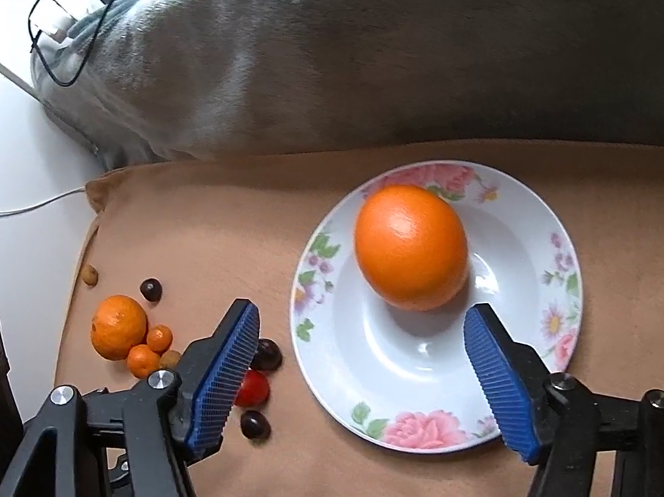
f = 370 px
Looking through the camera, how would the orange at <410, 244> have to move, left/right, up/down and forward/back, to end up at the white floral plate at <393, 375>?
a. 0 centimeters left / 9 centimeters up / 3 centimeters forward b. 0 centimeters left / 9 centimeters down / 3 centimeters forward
b
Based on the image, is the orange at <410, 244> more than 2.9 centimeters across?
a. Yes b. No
a
